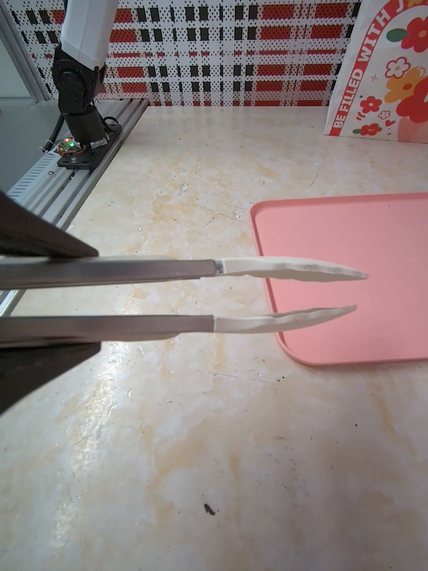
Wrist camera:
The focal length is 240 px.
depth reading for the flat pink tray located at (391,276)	295 millimetres
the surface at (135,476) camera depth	182 millimetres
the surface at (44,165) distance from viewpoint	496 millimetres
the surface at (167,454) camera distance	191 millimetres
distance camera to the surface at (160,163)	498 millimetres
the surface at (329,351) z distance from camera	238 millimetres
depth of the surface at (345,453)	186 millimetres
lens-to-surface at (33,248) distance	70 millimetres
